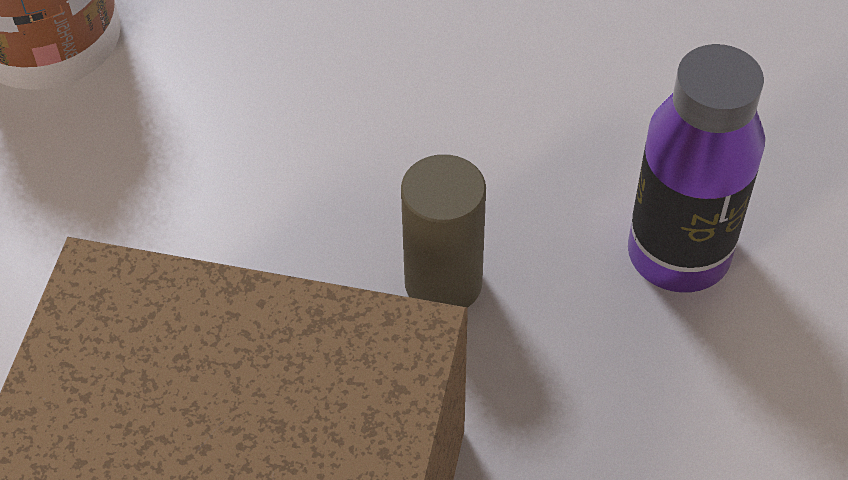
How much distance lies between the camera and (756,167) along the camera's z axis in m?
0.535

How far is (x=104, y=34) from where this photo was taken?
65.3 centimetres

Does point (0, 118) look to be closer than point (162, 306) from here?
No

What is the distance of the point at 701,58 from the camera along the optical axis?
0.517m

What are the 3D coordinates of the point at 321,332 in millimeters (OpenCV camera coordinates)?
(-33, 30, 476)

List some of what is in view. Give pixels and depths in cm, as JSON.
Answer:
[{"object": "bottle", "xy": [698, 171], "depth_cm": 52.6}]

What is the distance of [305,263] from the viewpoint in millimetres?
598

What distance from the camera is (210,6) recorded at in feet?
2.233

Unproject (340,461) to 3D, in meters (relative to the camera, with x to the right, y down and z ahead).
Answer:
(-0.026, 0.068, 0.449)

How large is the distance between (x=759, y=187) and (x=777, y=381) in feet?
0.306

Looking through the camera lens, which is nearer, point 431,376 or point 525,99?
point 431,376

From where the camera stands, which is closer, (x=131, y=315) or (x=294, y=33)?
(x=131, y=315)

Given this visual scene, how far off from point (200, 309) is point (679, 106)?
0.181 m

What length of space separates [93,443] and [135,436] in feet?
0.043

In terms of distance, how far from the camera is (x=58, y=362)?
470 millimetres

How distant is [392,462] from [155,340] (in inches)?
3.49

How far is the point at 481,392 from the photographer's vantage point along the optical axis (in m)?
0.564

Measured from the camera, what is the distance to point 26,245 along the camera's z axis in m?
0.605
